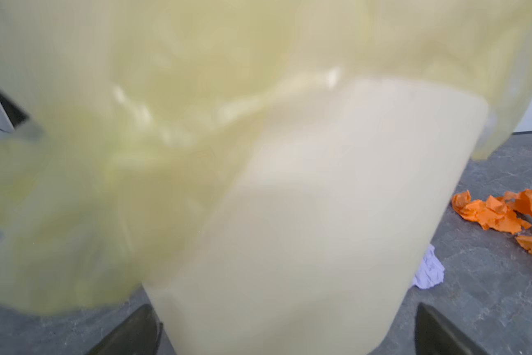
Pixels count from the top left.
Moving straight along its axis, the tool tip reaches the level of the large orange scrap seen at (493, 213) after 23.0 cm.
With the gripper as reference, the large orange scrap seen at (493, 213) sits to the right.
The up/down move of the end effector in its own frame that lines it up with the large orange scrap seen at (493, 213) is 13.6 cm down.
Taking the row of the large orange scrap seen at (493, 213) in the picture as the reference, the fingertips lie below it.
